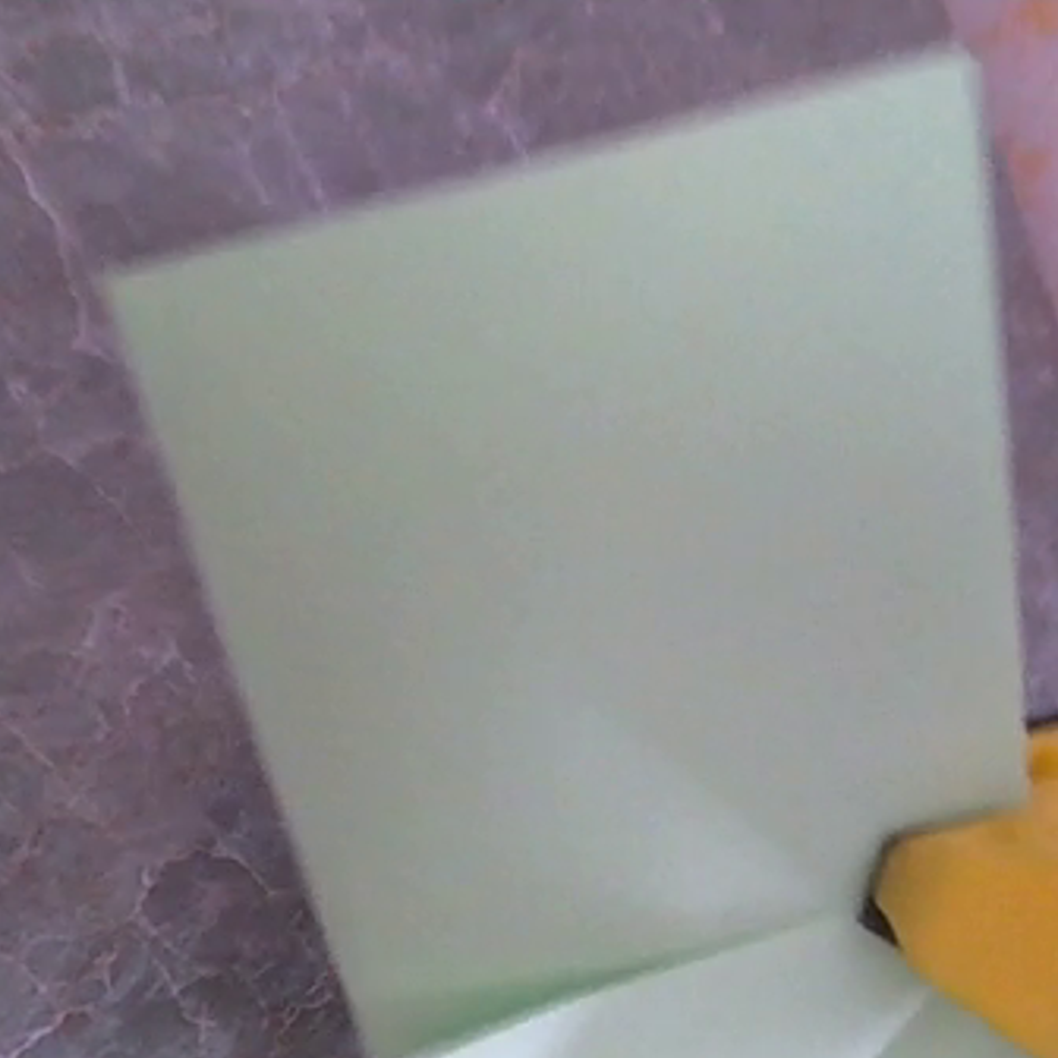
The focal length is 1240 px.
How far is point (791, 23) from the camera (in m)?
0.472
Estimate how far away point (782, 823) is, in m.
0.158
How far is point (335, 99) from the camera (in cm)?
29.6
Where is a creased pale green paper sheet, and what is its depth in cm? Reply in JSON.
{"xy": [587, 470], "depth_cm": 13.6}
